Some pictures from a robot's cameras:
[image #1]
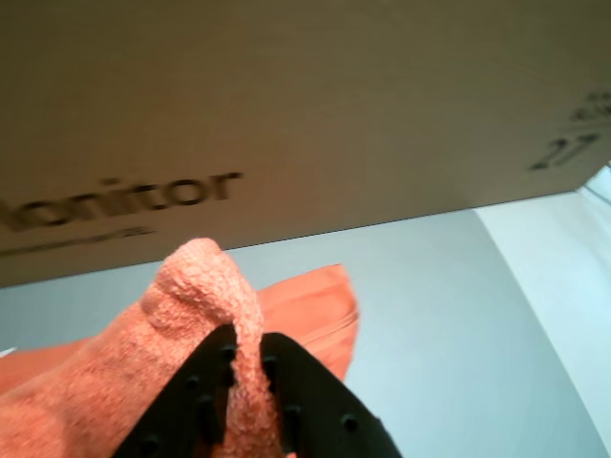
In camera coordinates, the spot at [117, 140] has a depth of 14.7 centimeters.
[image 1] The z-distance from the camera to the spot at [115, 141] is 14.7 centimeters.
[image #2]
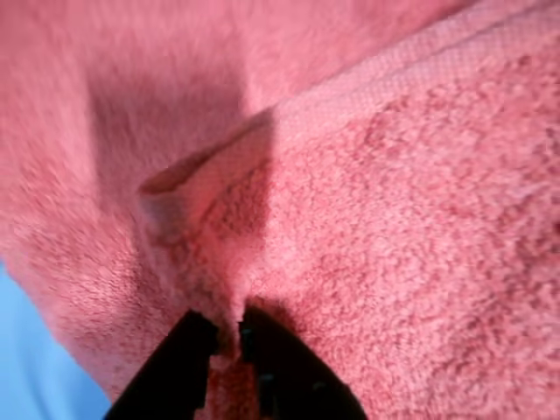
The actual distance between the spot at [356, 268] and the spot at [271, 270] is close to 1.9 centimeters.
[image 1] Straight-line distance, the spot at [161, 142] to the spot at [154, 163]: 1.0 centimeters.
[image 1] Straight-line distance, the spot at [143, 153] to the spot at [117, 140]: 0.9 centimeters.
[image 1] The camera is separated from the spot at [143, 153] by 15.4 centimeters.
